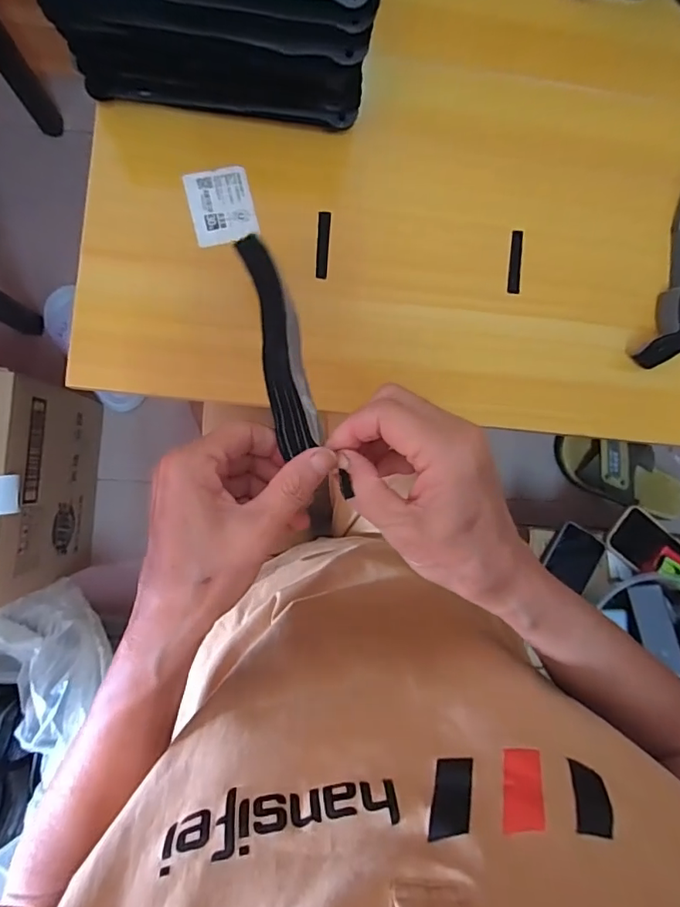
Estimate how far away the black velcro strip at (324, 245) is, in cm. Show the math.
Endpoints: (325, 211), (321, 280)
True span ≈ 5.5 cm
Span in pixels = √((325 - 321)² + (280 - 211)²) = 69 px
Focal length ≈ 500 px
Depth = focal length · true span / span in pixels = 500 · 5.5 / 69 = 39.9 cm
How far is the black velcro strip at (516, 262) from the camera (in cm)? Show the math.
Endpoints: (517, 230), (513, 294)
True span ≈ 5.4 cm
Span in pixels = √((517 - 513)² + (294 - 230)²) = 64 px
Depth = focal length · true span / span in pixels = 500 · 5.4 / 64 = 42.2 cm
